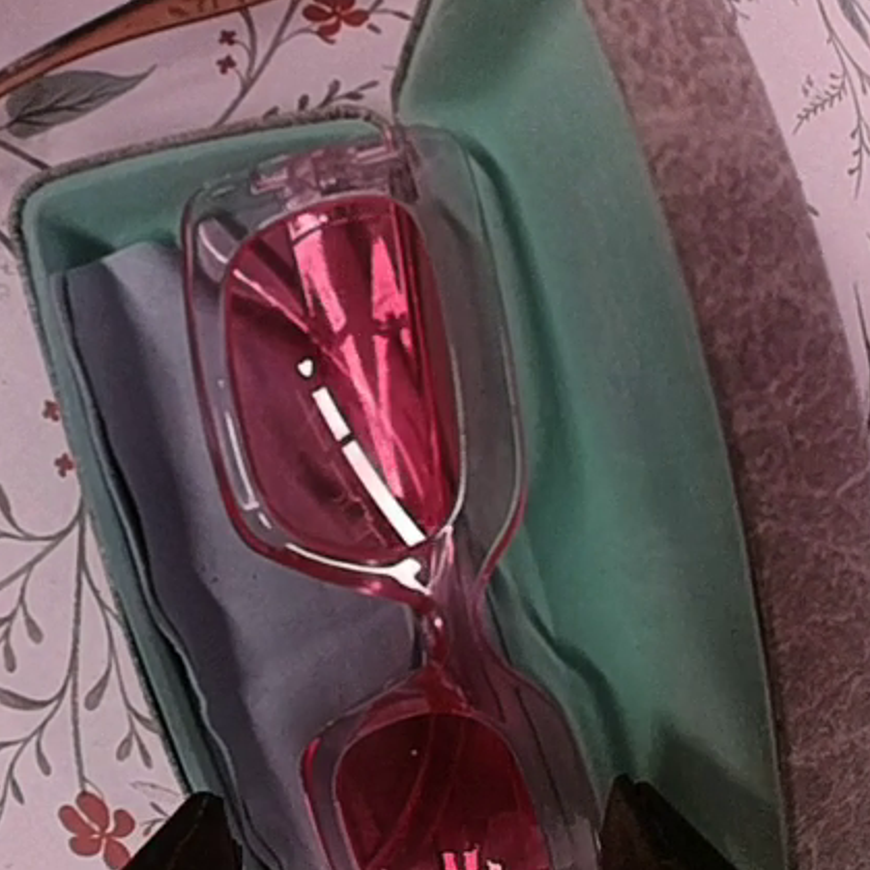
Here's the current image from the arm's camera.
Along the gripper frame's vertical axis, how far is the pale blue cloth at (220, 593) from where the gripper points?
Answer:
up: 19 millimeters
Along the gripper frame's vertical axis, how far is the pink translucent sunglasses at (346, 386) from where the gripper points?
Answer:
up: 54 millimeters
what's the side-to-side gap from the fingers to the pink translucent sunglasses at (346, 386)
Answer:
left: 11 millimeters
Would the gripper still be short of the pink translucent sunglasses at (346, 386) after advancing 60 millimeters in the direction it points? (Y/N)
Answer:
N
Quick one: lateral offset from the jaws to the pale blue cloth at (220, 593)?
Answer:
left: 33 millimeters
